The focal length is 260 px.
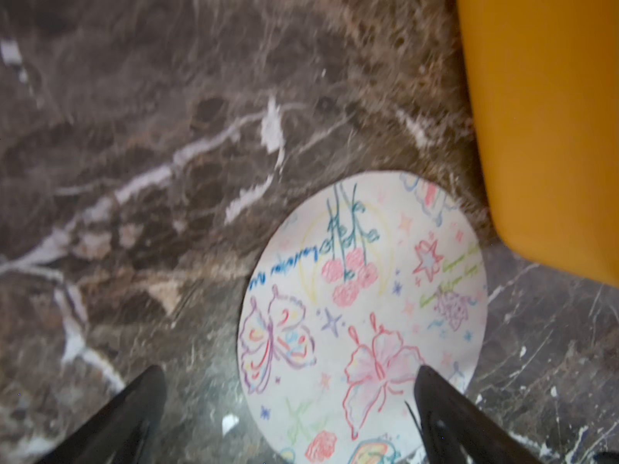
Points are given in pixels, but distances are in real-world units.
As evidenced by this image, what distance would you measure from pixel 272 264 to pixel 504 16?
148 mm

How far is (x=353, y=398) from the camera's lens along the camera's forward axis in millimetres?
162

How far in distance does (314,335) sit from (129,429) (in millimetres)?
92

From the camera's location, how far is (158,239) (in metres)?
0.108

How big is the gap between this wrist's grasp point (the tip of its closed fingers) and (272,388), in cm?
5.6

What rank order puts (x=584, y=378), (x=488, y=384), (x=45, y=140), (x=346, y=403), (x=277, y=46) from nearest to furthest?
(x=45, y=140) < (x=277, y=46) < (x=346, y=403) < (x=488, y=384) < (x=584, y=378)

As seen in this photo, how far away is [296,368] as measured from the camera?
5.68 inches

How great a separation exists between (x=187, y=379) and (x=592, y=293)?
0.330 meters

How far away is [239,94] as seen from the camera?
4.47 inches

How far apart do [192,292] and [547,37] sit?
17.9cm

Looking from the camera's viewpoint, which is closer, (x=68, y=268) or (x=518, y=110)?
(x=68, y=268)

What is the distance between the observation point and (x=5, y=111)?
84 millimetres

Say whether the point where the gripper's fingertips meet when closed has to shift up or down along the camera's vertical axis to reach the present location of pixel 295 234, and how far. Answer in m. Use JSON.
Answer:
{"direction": "up", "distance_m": 0.049}

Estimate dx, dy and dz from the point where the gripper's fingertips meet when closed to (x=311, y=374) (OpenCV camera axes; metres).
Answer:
(0.008, 0.026, 0.054)

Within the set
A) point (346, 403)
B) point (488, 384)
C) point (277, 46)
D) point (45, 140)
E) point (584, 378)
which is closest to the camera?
point (45, 140)

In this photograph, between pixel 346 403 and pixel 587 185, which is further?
pixel 346 403

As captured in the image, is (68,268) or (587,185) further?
(587,185)

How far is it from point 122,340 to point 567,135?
0.208 meters

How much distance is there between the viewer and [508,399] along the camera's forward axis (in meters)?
0.225

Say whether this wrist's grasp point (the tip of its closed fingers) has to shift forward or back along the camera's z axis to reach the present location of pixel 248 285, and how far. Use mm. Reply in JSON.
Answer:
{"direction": "forward", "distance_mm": 32}

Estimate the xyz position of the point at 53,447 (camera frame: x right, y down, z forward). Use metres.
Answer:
(-0.110, 0.086, 0.103)

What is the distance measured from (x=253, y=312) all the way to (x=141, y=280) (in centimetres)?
5.3

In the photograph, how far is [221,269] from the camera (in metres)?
0.121

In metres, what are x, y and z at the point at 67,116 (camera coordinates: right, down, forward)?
(-0.091, -0.041, 0.091)

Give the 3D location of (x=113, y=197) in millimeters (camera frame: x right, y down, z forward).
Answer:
(-80, -13, 100)

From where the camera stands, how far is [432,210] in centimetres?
16.4

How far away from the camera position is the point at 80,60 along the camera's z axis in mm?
90
